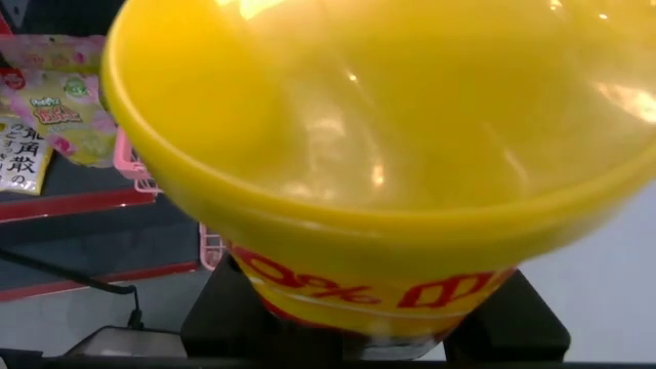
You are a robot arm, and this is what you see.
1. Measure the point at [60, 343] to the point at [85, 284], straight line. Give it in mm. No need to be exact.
171 millimeters
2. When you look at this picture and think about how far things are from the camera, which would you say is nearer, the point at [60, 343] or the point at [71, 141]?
the point at [71, 141]
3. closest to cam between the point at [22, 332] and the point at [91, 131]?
the point at [91, 131]
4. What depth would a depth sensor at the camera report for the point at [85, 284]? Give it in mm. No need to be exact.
975 millimeters
